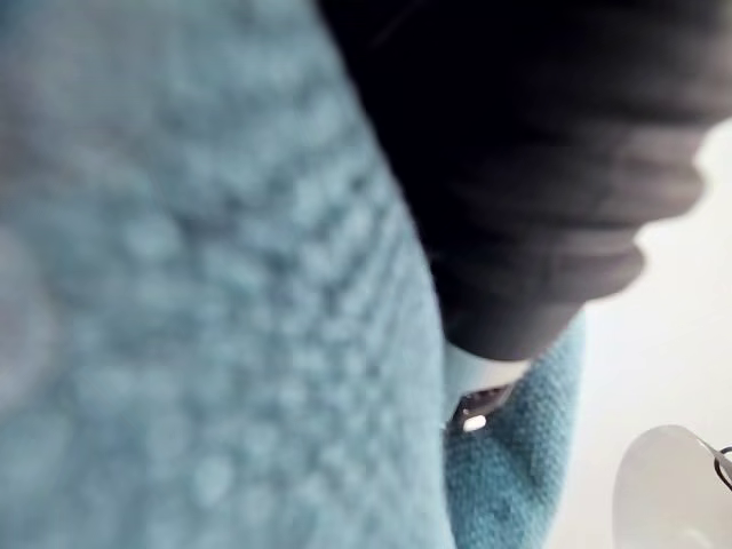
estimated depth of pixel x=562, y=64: 7.6 cm
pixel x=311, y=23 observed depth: 4.4 cm
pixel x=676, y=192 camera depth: 6.2 cm
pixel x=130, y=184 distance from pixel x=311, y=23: 2.9 cm
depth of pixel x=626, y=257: 6.7 cm
